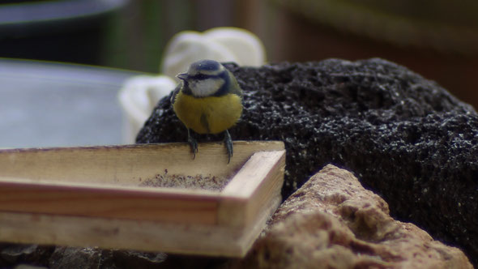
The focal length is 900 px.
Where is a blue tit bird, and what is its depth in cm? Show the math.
Pixel: (207, 101)
Edge pixels: (202, 60), (228, 163)
Apparent span = √((228 − 202)² + (163 − 60)²) = 106 px
Actual span ≈ 6.7 cm
Distance = focal length × actual span / apparent span = 900 × 6.7 / 106 = 56.9 cm
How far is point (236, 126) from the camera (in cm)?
58.5
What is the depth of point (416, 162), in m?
0.550
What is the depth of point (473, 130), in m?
0.552
